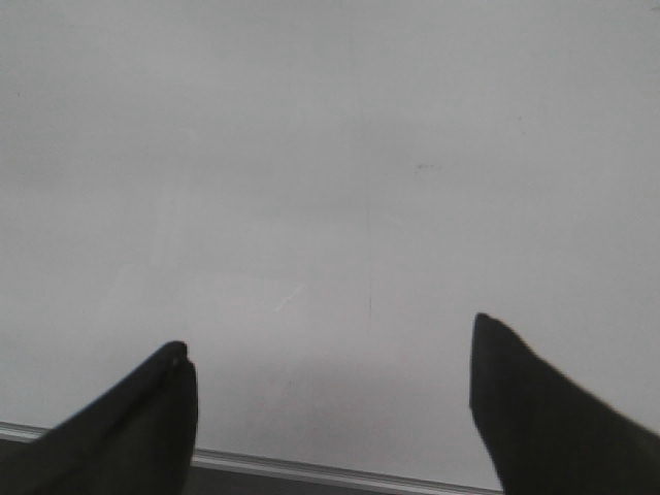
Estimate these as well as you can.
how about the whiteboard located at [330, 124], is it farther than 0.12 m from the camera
Yes
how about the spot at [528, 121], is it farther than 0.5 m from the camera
No
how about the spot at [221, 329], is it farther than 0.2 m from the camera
Yes
